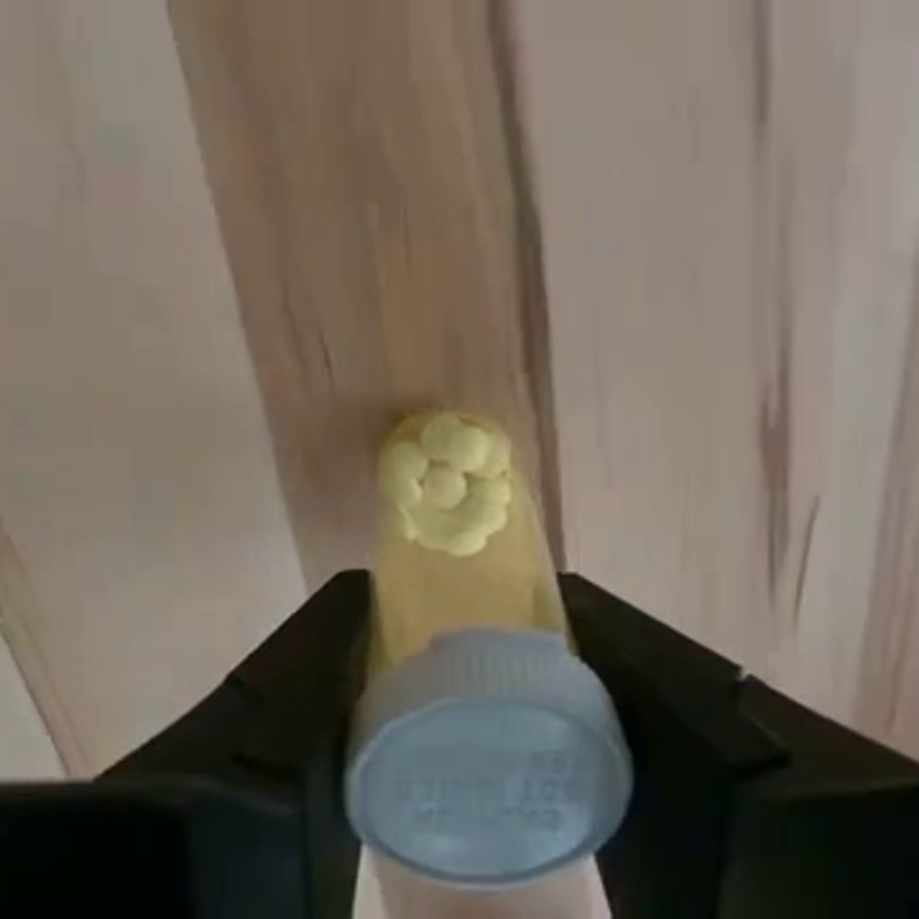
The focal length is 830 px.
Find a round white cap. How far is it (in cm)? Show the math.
Pixel: (488, 779)
Edges: (351, 758), (629, 758)
Size in the image = 629 - 351 = 278 px
Physical size ~ 2.4 cm
Distance from the camera = focal length * physical size / size in the image = 830 * 2.4 / 278 = 7.2 cm
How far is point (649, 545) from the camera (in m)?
0.135
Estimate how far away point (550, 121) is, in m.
0.107
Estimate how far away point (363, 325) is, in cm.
11.7
